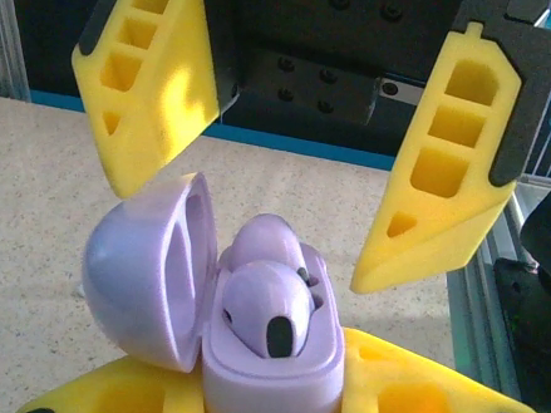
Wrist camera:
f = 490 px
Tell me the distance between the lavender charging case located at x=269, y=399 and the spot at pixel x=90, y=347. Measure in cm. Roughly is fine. About 38 cm.
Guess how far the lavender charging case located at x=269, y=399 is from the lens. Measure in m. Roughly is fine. 0.06 m.
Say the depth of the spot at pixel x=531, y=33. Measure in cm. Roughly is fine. That's 11 cm.
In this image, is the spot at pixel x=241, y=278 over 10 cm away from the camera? No.
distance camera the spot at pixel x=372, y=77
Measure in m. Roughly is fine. That's 0.16 m.
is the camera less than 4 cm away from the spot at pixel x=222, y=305 No.
